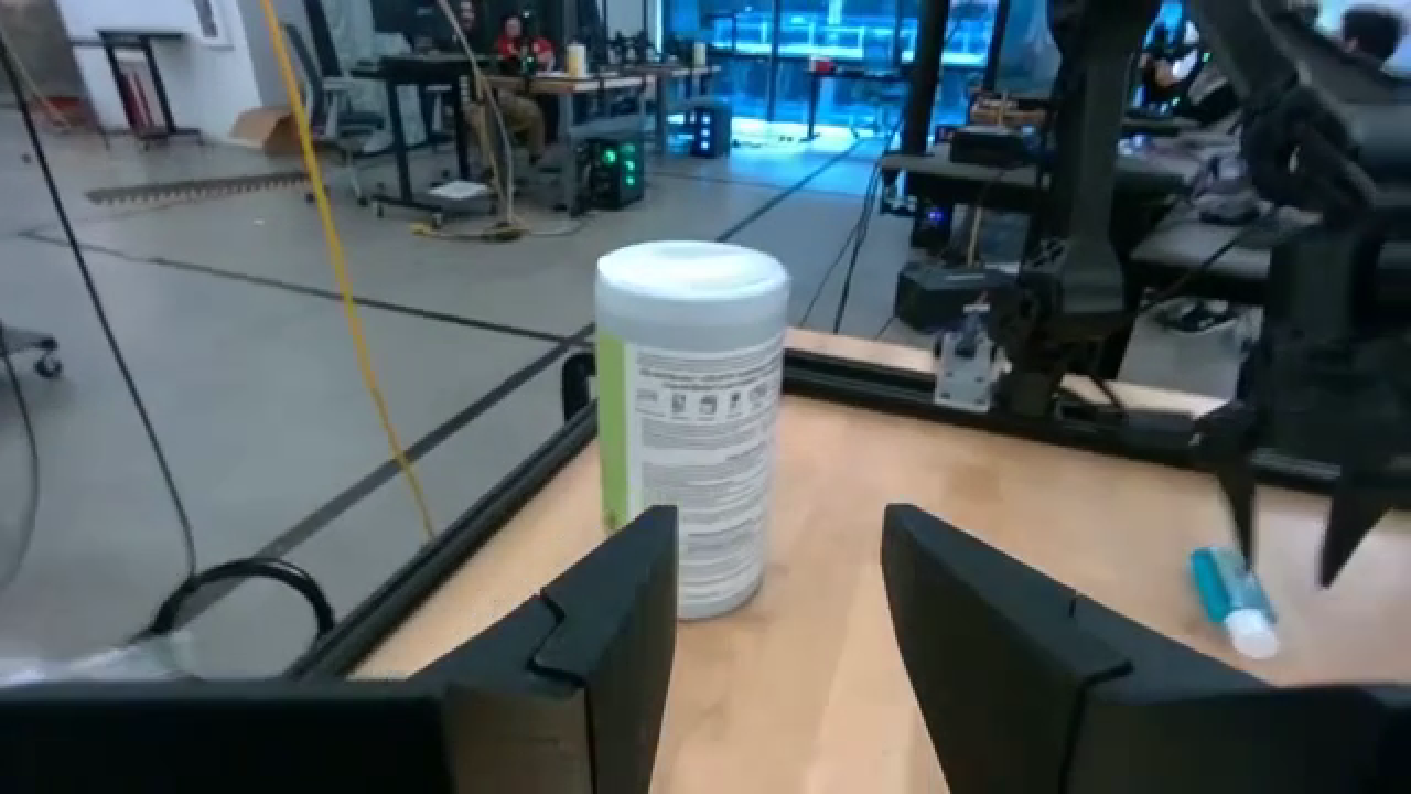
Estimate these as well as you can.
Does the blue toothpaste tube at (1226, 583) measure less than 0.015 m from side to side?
no
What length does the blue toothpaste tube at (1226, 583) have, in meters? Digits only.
0.076
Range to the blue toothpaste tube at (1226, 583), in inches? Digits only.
18.3
